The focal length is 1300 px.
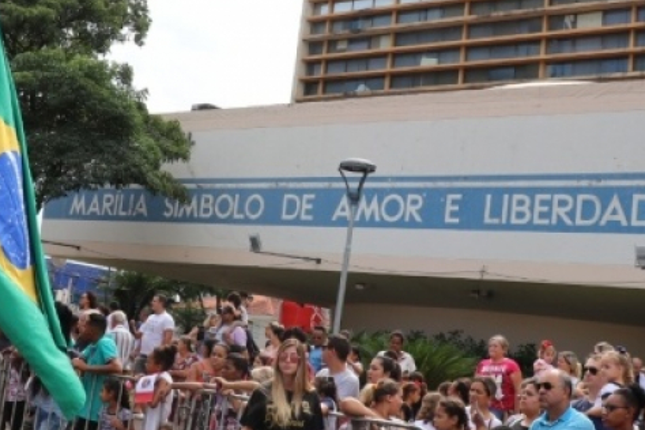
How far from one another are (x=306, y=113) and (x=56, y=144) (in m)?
6.25

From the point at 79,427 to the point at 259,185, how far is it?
21.5 meters

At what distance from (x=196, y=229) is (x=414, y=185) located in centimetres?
697

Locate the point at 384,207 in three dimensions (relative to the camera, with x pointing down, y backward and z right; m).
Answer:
(-0.17, -29.03, 1.36)

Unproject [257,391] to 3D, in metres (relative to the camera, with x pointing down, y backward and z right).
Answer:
(1.07, -7.93, -0.40)

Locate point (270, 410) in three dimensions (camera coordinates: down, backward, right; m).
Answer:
(1.16, -7.73, -0.31)

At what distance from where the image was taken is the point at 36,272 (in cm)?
671

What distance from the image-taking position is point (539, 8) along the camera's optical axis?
193 ft

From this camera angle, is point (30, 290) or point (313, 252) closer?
point (30, 290)

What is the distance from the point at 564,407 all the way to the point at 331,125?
22894mm

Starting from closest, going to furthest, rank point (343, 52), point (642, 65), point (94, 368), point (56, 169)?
point (94, 368)
point (56, 169)
point (642, 65)
point (343, 52)

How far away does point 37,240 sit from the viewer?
6750 millimetres

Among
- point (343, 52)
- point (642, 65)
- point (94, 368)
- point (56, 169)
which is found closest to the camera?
point (94, 368)

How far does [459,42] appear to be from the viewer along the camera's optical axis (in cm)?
6169

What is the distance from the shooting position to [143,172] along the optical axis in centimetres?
2957

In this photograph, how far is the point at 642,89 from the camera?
2509 cm

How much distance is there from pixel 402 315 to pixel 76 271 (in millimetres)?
26823

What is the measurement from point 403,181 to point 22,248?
2221 cm

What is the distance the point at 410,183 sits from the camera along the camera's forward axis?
28531mm

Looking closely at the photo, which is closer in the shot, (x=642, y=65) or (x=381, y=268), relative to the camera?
(x=381, y=268)

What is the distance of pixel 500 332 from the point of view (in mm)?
30284

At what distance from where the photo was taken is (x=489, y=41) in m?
60.3

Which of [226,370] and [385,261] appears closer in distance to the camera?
[226,370]
